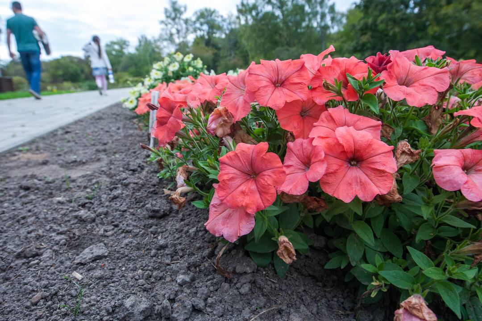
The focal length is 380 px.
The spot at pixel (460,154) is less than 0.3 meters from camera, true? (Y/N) N.
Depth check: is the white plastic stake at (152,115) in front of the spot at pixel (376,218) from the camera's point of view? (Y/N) N.
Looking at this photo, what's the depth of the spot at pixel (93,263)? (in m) 0.790 meters.
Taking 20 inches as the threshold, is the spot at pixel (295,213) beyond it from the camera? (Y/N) Y.
